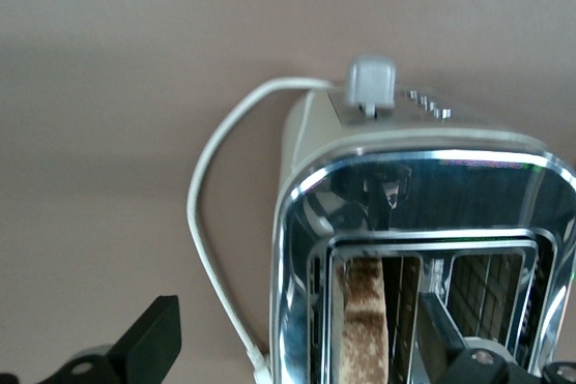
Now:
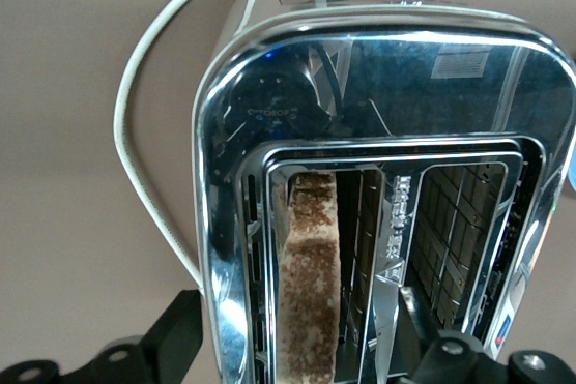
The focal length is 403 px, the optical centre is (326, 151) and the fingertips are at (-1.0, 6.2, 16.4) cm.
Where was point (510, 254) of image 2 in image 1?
[533, 329]
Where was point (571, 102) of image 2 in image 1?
[573, 204]
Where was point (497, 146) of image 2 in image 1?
[515, 238]
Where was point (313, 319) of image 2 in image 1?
[367, 376]
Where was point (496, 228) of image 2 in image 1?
[519, 305]
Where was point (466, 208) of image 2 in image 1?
[494, 286]
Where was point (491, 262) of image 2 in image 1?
[517, 335]
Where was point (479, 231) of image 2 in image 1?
[505, 307]
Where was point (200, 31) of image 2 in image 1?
[264, 125]
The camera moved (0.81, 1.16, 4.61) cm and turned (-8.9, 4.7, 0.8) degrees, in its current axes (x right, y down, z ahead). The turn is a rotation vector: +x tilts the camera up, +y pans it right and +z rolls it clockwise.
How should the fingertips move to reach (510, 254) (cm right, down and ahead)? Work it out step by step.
Match in image 1: (533, 329)
Lens distortion: small, but the parallax is too slight for a reliable depth
Depth ≈ 18.1 cm
Right of the camera = (x - centre x) × depth / focal length = (510 - 326) × 18.1 / 403 = 8.3 cm
Down from the camera = (y - centre y) × depth / focal length = (254 - 151) × 18.1 / 403 = 4.6 cm
Offset = (right, down, depth) - fingertips = (8.3, 4.6, 18.1) - (-1.0, 6.2, 16.4) = (9.3, -1.6, 1.7) cm
Would closing now pinch that exact spot? no
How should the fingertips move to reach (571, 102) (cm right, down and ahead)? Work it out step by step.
Match in image 1: (573, 204)
Lens distortion: small
With the camera's turn undone = (573, 204) rotated by (8.9, -4.7, -0.8) degrees = (528, 137)
Disparity in x = 528 - 571 = -43 px
Pixels from centre = 528 - 326 = 202 px
Depth = (focal length × move right - pixels from centre × move ahead) / disparity = (403 × 0.81 - 202 × 4.61) / (-43) = (326.43 - 931.22) / (-43) = -604.79 / (-43) = 14.1 cm
Right of the camera = (x - centre x) × depth / focal length = (571 - 326) × 14.1 / 403 = 8.6 cm
Down from the camera = (y - centre y) × depth / focal length = (102 - 151) × 14.1 / 403 = -1.7 cm
Offset = (right, down, depth) - fingertips = (8.6, -1.7, 14.1) - (-1.0, 6.2, 16.4) = (9.6, -7.9, -2.3) cm
Would closing now pinch that exact spot? no
